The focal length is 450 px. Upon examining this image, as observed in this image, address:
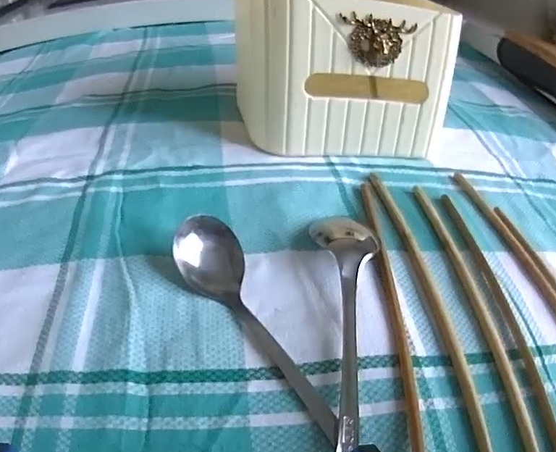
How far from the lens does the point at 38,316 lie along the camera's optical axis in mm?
197

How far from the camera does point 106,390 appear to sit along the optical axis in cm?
16.6

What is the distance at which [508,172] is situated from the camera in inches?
14.46

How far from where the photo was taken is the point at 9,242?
0.793 feet

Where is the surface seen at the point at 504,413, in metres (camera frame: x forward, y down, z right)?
(0.175, 0.077, 0.109)

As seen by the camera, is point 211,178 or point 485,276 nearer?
point 485,276

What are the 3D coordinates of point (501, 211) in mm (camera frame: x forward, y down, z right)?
(303, -19, 166)

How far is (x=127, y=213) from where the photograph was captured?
0.268m

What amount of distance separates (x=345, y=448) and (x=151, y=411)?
7.9 centimetres

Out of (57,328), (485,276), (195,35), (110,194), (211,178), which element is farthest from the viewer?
(195,35)

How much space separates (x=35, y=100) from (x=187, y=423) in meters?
0.429

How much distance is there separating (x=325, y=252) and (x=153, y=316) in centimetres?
10.1

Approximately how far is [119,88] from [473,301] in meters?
0.401

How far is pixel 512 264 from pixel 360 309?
125 millimetres

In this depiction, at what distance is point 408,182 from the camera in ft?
1.060

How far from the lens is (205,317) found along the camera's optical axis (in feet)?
0.677

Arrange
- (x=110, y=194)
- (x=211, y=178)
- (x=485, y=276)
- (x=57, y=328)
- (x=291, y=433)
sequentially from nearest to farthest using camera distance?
1. (x=291, y=433)
2. (x=57, y=328)
3. (x=485, y=276)
4. (x=110, y=194)
5. (x=211, y=178)

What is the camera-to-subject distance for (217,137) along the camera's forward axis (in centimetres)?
35.6

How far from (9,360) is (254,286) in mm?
126

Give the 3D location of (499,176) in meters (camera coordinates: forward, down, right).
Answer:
(0.357, -0.052, 0.194)

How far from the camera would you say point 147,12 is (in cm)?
68.1

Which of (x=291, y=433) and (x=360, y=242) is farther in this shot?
(x=360, y=242)
